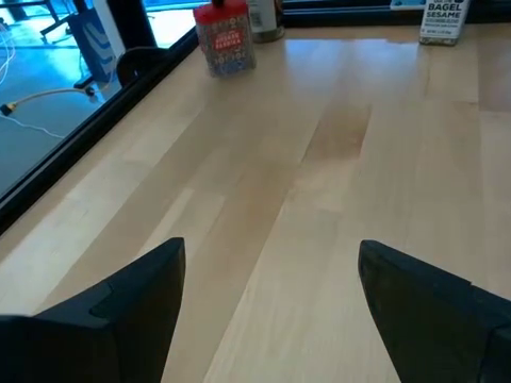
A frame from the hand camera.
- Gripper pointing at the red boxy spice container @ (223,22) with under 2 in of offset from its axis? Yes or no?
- no
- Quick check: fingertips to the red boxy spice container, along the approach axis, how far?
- 14.5 in
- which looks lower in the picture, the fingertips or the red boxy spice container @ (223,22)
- the fingertips
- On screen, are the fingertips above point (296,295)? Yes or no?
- yes
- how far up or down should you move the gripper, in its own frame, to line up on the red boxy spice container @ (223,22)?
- up by 4.3 in
